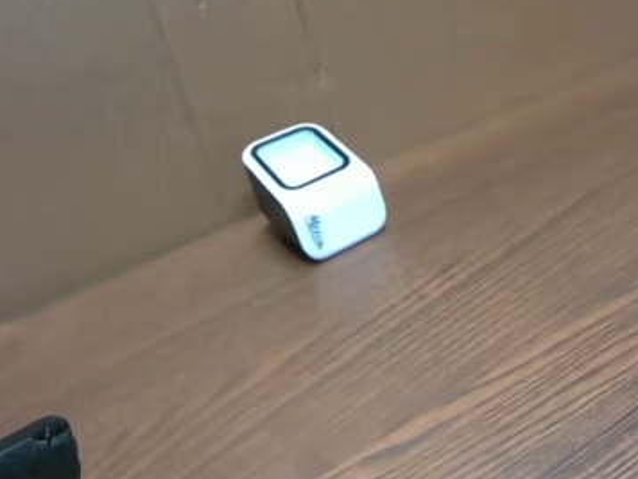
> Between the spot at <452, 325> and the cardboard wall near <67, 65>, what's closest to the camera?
spot at <452, 325>
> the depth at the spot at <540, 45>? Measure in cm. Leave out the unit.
74.7
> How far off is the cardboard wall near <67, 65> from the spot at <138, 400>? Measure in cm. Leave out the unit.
32.1
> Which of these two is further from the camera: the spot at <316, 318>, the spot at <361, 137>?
spot at <361, 137>
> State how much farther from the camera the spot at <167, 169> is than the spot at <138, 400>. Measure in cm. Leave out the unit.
19.7
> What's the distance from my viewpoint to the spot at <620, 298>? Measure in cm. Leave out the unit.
36.8
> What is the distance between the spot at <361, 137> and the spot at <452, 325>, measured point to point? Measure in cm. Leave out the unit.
34.9
